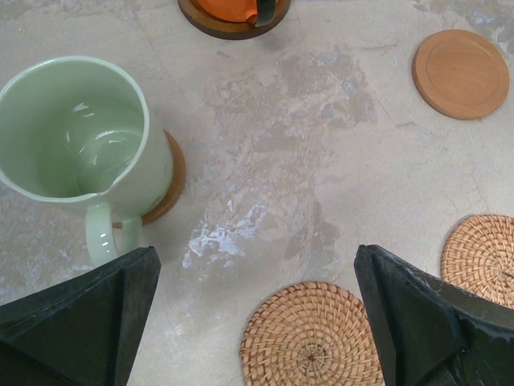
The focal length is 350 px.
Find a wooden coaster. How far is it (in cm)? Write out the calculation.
Location: (462, 76)
Edges: (416, 52), (505, 97)
Apparent size = sqrt((505 - 416)^2 + (97 - 52)^2) = 100 px
Real size: about 9.0 cm
Distance = focal length * real size / apparent size = 350 * 9.0 / 100 = 31.5 cm
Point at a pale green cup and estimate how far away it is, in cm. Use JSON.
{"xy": [79, 153], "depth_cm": 26.1}
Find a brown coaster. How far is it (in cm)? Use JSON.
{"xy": [232, 31], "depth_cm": 30.5}
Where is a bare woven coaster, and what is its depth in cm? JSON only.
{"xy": [499, 261], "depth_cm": 27.6}
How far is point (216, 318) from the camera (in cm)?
25.9
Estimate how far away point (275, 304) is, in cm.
26.0
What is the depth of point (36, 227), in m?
0.266
